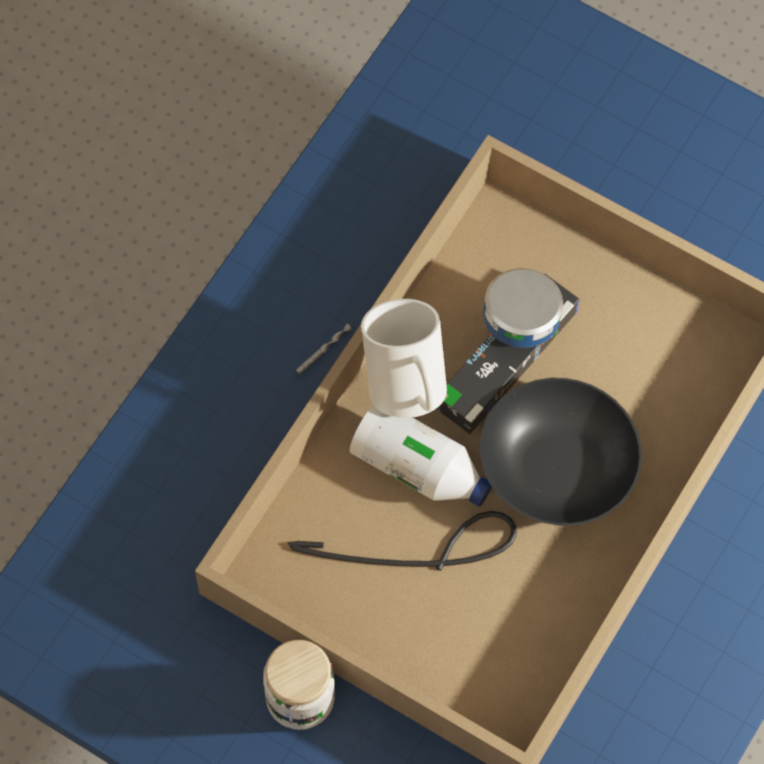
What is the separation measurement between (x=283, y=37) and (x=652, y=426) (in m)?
1.445

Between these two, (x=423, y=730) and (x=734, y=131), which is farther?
(x=734, y=131)

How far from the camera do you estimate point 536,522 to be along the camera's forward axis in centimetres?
277.7

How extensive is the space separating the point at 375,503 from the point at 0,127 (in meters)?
1.443

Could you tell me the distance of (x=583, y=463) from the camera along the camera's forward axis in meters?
2.798

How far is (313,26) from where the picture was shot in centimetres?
406.9

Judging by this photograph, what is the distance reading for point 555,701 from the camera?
2.625 metres

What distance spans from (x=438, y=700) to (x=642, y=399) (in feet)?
1.346

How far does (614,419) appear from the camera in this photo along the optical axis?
9.165 feet

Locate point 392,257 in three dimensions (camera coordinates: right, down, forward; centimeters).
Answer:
(1.2, -14.0, 290.3)

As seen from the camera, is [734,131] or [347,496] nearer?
[347,496]

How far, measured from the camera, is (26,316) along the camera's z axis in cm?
387.0

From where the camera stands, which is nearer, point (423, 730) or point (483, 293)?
point (423, 730)

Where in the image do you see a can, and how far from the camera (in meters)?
(522, 308), 2.790 meters

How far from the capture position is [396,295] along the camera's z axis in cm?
282.1

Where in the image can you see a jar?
(299, 684)

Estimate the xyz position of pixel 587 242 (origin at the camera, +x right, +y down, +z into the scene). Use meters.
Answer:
(0.231, -0.157, 2.908)

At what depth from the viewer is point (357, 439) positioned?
2.755m

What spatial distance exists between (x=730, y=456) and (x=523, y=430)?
227 millimetres
